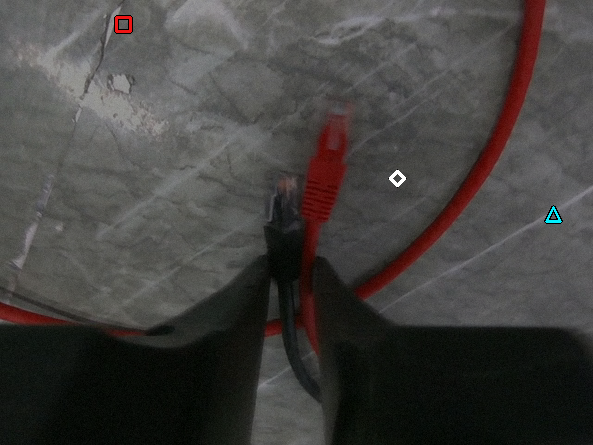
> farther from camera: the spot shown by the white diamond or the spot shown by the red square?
The spot shown by the white diamond
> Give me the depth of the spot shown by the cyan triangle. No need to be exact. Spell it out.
Sixteen centimetres
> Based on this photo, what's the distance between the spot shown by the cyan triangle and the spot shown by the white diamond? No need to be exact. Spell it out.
Seven centimetres
